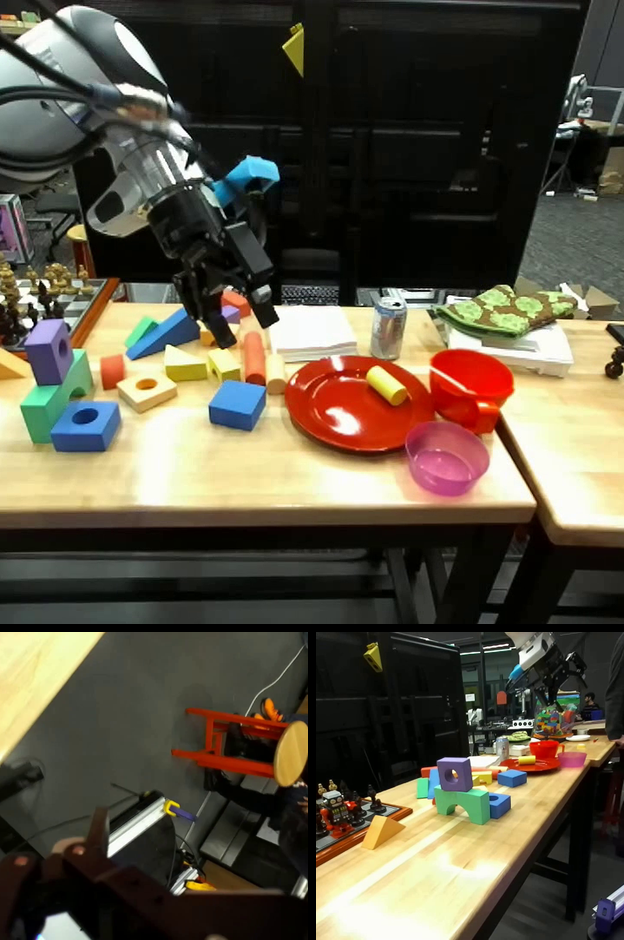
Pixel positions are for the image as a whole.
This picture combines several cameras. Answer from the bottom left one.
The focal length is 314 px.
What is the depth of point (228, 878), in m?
3.17
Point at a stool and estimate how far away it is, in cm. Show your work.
Position in the image: (292, 754)
Opposite edges: (235, 771), (248, 716)
Size in pixels = √((248 - 235)² + (771 - 716)²) = 57 px
True size ≈ 40.4 cm
Distance = focal length · true size / size in pixels = 314 · 40.4 / 57 = 222.6 cm
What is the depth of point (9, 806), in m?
1.58
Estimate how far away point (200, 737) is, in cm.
263.7
